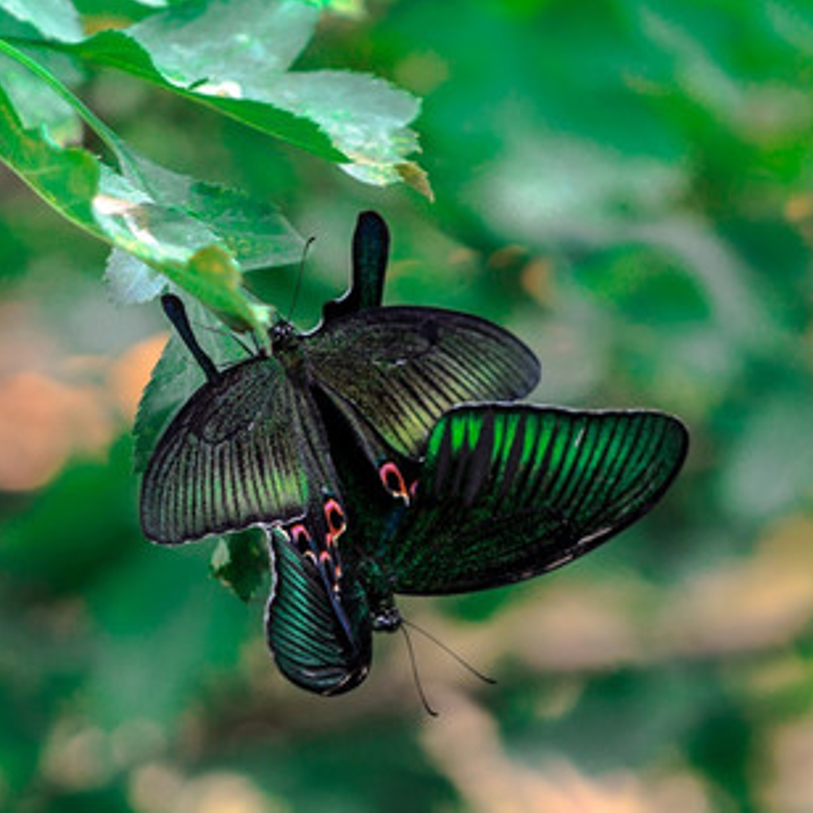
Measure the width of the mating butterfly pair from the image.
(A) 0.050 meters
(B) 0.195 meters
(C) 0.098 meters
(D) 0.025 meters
C
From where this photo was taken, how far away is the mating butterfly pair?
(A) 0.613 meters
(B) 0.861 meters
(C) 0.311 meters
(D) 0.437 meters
D
